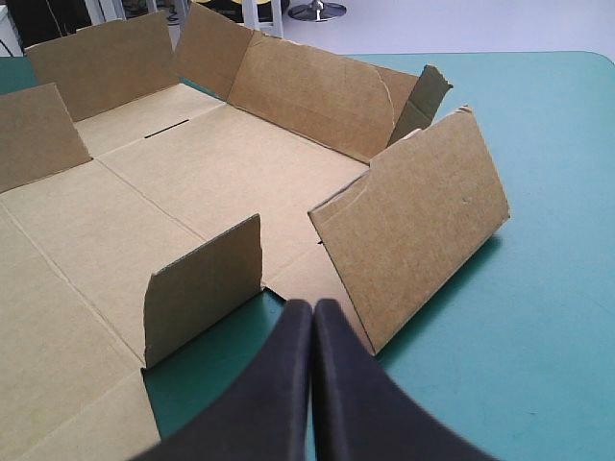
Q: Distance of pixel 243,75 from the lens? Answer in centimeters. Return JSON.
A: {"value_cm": 58.1}
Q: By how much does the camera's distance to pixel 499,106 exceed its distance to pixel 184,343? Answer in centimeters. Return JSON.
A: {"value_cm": 25.3}
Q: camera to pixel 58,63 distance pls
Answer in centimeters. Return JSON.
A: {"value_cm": 53.0}
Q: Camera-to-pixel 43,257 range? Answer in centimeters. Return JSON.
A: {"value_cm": 38.7}
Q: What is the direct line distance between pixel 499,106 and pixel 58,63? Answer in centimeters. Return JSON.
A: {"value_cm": 50.6}
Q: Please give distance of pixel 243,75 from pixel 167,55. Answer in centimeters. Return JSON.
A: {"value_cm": 11.4}
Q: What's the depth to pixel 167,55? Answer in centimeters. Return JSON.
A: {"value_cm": 61.7}
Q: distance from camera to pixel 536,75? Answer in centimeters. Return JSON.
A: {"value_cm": 63.3}
